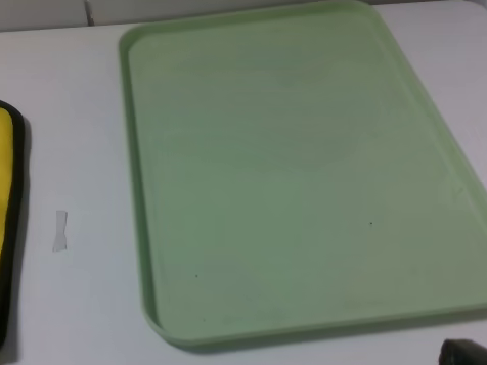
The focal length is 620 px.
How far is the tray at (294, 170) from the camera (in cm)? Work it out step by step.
Physical size ≈ 27.6 cm
Opposite edges: (136, 192), (462, 151)
Apparent size = √((462 − 136)² + (192 − 151)²) = 329 px
Distance from the camera = focal length × physical size ÷ apparent size = 620 × 27.6 ÷ 329 = 52.0 cm
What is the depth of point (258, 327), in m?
0.43
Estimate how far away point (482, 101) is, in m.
0.57
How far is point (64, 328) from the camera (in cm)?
43.5
